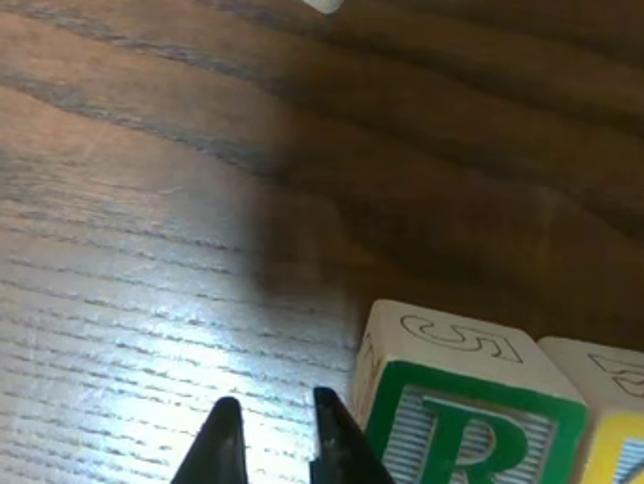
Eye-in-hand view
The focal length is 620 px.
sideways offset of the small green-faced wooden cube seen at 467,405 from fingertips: 0.030 m to the right
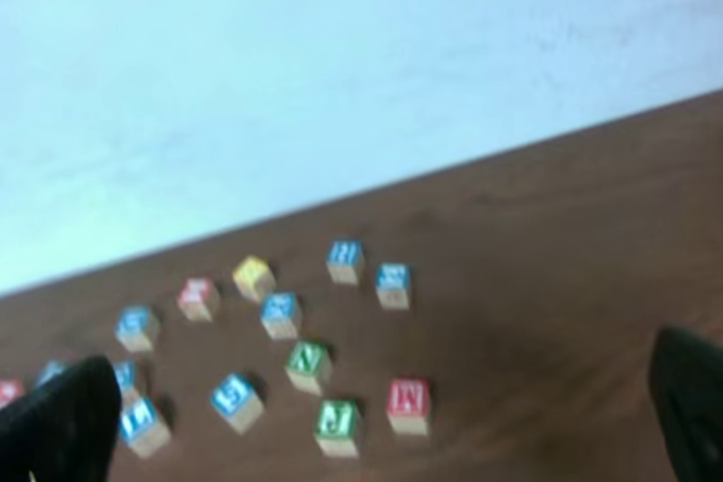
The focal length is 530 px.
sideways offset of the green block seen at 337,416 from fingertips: 0.025 m to the left
